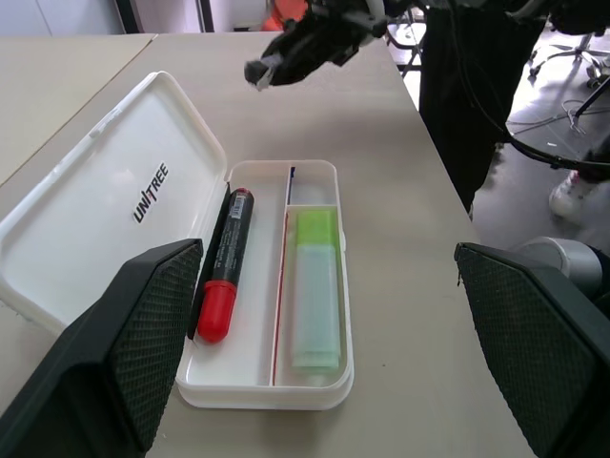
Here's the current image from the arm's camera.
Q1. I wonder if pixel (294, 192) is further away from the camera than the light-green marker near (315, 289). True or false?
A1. True.

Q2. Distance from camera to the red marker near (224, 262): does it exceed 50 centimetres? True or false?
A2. False.

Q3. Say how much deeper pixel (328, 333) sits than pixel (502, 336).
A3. Approx. 11.5 centimetres.

